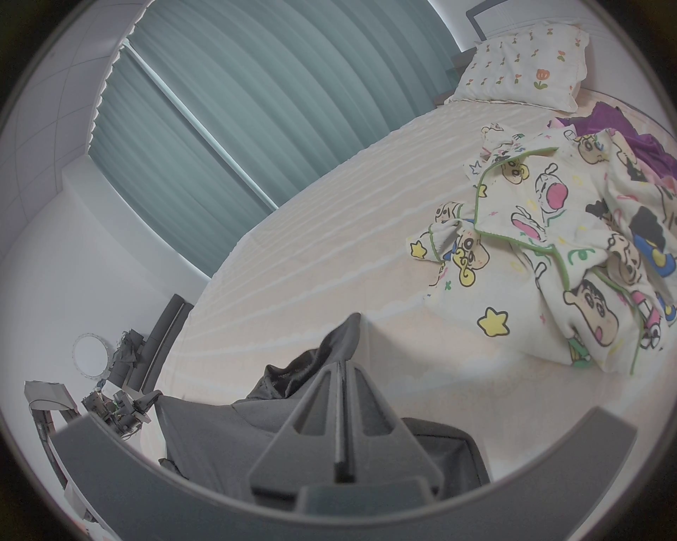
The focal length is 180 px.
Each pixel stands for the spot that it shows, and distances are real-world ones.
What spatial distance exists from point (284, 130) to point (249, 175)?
1.513 ft

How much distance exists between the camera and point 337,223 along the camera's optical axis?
1.319 ft

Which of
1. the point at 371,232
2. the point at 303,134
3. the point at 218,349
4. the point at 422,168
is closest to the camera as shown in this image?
the point at 371,232

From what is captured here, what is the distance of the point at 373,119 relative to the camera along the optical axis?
0.985 meters

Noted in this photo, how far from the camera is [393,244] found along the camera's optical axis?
246 millimetres

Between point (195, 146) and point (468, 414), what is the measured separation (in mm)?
1927

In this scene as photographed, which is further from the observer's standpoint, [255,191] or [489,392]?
[255,191]

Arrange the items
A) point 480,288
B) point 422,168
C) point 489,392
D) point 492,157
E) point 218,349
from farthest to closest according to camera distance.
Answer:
point 218,349, point 422,168, point 492,157, point 480,288, point 489,392

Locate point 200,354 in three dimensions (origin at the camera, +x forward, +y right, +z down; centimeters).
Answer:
(42.4, -40.0, 24.5)

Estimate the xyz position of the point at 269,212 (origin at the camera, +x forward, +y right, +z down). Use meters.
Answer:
(1.518, -0.610, -0.506)

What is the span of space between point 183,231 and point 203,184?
28.66 inches

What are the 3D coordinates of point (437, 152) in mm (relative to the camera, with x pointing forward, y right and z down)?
(352, 232, -276)

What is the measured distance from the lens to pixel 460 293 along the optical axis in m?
0.127

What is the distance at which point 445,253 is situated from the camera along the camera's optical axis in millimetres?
156

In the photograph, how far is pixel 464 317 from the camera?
12.0 cm

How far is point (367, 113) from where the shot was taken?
3.147ft

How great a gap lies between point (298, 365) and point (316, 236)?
302 mm

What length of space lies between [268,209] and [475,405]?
1.691 meters

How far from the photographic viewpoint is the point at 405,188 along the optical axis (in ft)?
1.069

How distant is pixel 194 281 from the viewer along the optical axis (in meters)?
2.030

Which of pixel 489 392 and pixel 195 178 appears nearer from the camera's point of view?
pixel 489 392

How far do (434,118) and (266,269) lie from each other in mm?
882
